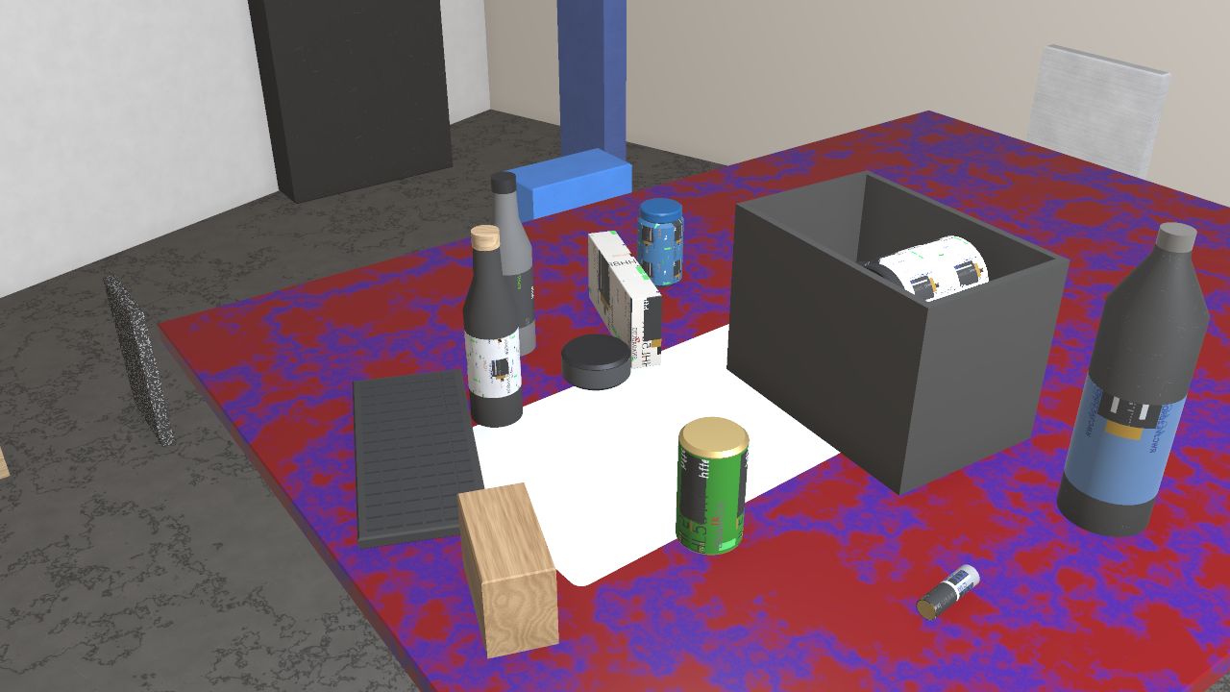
depth at the bottle seen at (1135, 390) = 1.015 metres
front-most of the can seen at (711, 485), the box seen at (625, 297) = the can
distance from camera to point (1147, 467) = 1.053 metres
point (292, 410) minus point (451, 528) depth = 0.205 metres
the keyboard seen at (412, 457) depth value = 1.187 metres
depth at point (491, 269) = 1.182 metres
estimated depth of point (504, 474) = 1.186 metres
which nearer point (693, 529) or point (197, 125) = point (693, 529)
